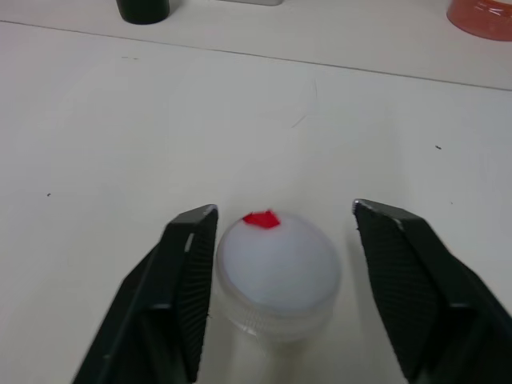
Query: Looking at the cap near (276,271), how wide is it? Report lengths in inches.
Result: I'd estimate 1.4 inches.
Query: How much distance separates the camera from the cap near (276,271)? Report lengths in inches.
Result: The cap near (276,271) sits about 3.4 inches away.
